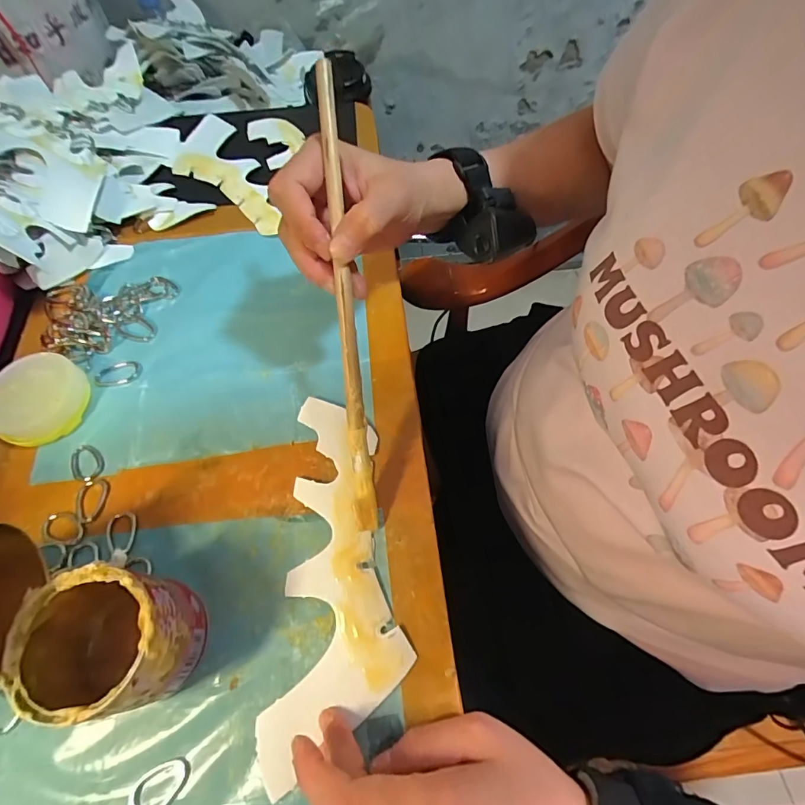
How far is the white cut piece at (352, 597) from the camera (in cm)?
28.5
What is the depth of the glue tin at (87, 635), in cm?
23.4
